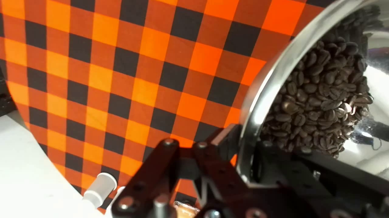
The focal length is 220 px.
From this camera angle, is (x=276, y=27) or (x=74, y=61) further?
(x=74, y=61)

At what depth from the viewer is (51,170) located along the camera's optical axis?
132.1 cm

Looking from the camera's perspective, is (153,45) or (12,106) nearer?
(153,45)

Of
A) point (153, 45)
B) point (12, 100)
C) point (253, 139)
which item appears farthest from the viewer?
point (12, 100)

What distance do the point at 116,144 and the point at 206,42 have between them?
26.3 cm

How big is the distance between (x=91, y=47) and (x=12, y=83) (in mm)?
202

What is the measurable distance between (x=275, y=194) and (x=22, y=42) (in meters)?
0.48

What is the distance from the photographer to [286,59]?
0.13 m

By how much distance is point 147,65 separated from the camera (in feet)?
1.19

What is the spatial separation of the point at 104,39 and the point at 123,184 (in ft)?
0.96

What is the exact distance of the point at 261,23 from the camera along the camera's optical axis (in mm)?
305

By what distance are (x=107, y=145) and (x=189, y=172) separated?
363 mm

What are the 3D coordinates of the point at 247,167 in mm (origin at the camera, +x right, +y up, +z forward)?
(33, -37, 142)

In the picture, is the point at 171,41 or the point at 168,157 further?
the point at 171,41

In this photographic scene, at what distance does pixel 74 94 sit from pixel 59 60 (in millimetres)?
65

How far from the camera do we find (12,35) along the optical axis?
39.3cm

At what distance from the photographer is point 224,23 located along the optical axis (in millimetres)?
314

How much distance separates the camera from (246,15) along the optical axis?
305mm

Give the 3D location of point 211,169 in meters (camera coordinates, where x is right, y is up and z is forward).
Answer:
(0.007, -0.026, 0.098)

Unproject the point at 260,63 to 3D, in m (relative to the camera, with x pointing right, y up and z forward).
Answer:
(0.096, 0.068, 0.324)

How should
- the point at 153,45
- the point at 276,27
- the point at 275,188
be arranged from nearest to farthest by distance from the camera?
the point at 275,188 < the point at 276,27 < the point at 153,45

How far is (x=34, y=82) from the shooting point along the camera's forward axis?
422 millimetres

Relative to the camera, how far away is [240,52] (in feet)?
1.06
